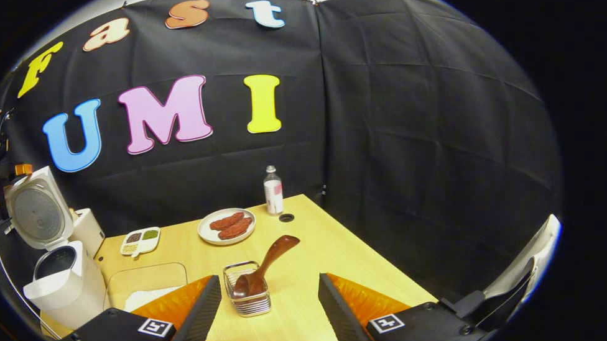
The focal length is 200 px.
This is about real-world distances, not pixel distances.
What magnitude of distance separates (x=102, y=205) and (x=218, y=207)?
1.781 ft

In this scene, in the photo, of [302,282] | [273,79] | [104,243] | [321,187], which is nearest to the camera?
[302,282]

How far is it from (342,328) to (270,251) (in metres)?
0.232

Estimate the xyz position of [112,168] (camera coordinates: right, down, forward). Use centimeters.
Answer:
(-72.1, -3.9, 50.4)

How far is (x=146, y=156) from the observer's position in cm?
58.9

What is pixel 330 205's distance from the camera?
108.3 centimetres

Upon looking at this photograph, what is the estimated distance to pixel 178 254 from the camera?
454 millimetres

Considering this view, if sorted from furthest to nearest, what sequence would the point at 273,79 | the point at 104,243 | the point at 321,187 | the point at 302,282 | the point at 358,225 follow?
the point at 321,187 > the point at 358,225 > the point at 273,79 > the point at 104,243 > the point at 302,282

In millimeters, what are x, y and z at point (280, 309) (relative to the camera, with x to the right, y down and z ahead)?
(-31, 312, 306)

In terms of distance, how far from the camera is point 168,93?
0.586 metres

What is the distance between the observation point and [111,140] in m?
0.484

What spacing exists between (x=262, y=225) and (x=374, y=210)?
0.544 metres

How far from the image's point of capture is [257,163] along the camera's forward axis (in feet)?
2.880

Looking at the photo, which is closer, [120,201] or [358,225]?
[120,201]

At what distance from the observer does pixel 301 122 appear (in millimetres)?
964

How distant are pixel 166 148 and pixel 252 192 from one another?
0.444m

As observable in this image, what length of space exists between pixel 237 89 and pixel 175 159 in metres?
0.423

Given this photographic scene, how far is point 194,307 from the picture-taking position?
73mm

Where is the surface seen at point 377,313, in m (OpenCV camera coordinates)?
(0.044, 0.081, 0.073)

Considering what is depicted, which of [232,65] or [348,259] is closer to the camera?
[348,259]

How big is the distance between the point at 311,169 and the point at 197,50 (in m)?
0.866

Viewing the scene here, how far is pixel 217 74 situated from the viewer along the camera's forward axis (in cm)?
68.7

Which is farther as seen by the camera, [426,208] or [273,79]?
[273,79]
